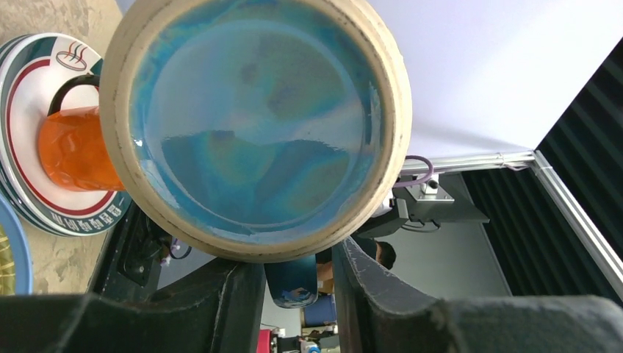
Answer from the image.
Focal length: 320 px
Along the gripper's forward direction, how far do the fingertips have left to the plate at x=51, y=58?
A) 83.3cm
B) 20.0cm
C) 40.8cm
B
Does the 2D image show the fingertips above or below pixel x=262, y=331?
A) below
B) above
B
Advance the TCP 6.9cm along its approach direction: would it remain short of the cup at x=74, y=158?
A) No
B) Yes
B
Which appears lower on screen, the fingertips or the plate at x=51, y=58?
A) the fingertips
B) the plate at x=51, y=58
A
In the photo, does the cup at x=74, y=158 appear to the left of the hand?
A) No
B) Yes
B
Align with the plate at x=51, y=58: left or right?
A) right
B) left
B
